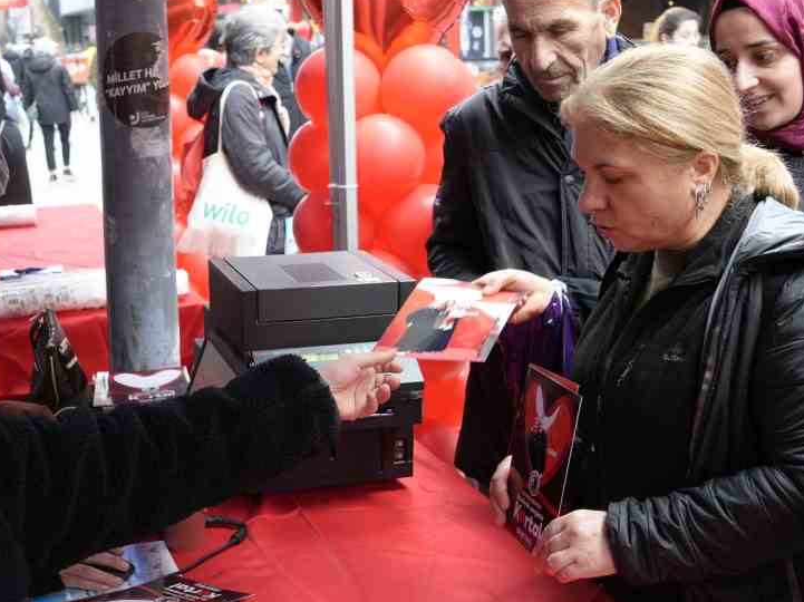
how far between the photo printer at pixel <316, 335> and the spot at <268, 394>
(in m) ~0.37 m
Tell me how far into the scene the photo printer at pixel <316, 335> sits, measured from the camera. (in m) ~2.07 m
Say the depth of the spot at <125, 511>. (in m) ~1.65 m
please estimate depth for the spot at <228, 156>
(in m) ~4.16 m
